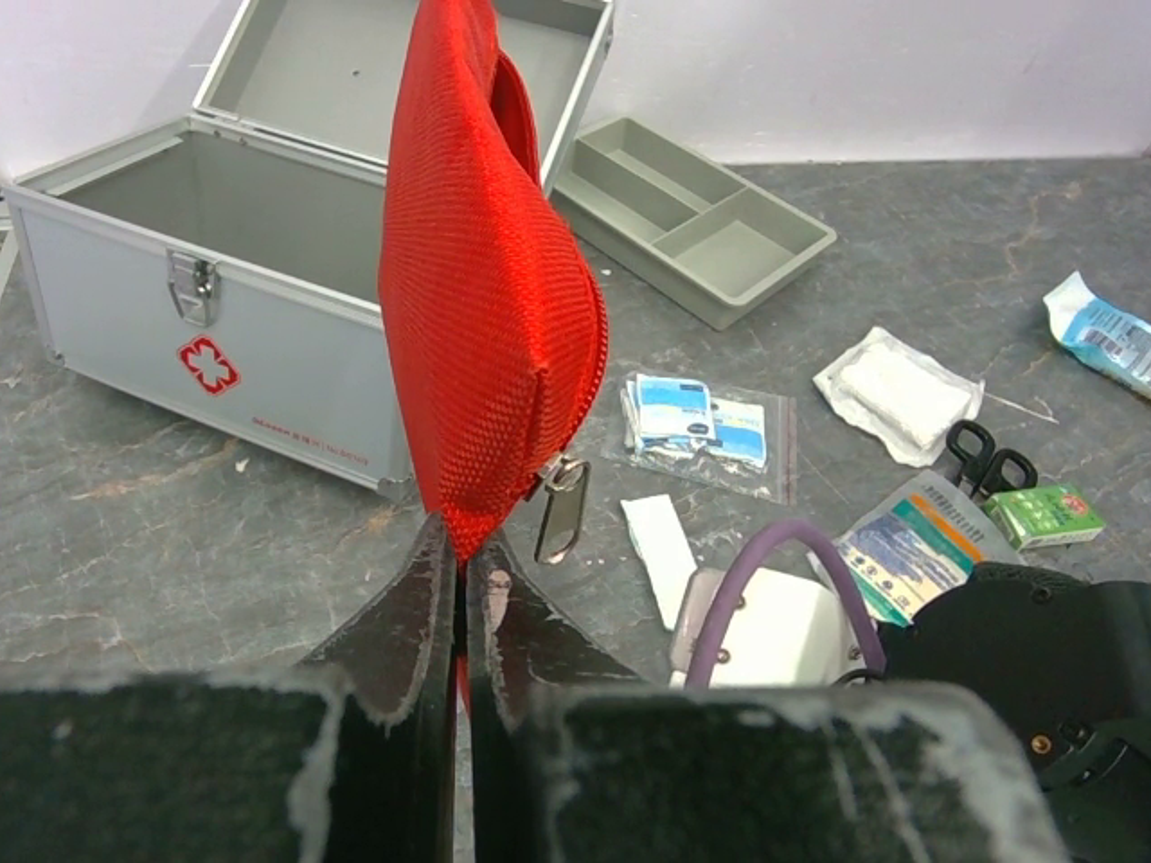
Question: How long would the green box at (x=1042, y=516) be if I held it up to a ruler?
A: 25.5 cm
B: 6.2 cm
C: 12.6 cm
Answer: B

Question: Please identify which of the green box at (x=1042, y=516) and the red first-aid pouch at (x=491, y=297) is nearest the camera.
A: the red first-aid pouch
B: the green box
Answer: A

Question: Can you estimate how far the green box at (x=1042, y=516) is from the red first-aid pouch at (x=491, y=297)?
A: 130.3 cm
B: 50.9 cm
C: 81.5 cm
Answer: B

